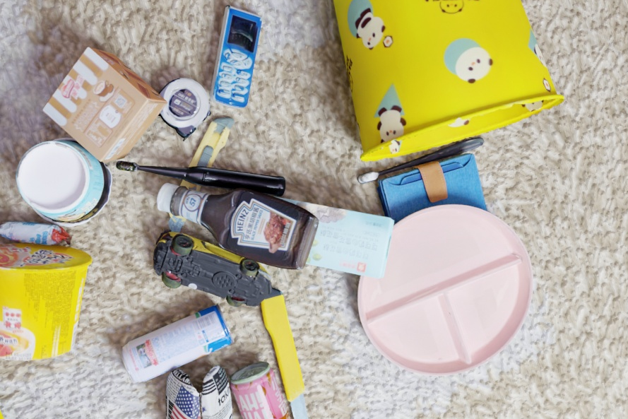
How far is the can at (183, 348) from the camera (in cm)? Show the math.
Endpoints: (125, 366), (225, 323)
Real size ≈ 13.5 cm
Size in pixels = √((225 − 125)² + (366 − 323)²) = 109 px
Focal length ≈ 650 px
Depth = focal length × real size ÷ size in pixels = 650 × 13.5 ÷ 109 = 80.5 cm
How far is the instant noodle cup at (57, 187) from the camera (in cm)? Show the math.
Endpoints: (16, 182), (112, 182)
Real size ≈ 11.2 cm
Size in pixels = 112 − 16 = 96 px
Depth = focal length × real size ÷ size in pixels = 650 × 11.2 ÷ 96 = 75.8 cm
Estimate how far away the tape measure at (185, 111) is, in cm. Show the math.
Endpoints: (164, 86), (203, 121)
Real size ≈ 6.5 cm
Size in pixels = √((203 − 164)² + (121 − 86)²) = 52 px
Depth = focal length × real size ÷ size in pixels = 650 × 6.5 ÷ 52 = 81.2 cm
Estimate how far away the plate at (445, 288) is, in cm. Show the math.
Endpoints: (357, 292), (532, 291)
Real size ≈ 22.7 cm
Size in pixels = √((532 − 357)² + (292 − 291)²) = 175 px
Depth = focal length × real size ÷ size in pixels = 650 × 22.7 ÷ 175 = 84.3 cm
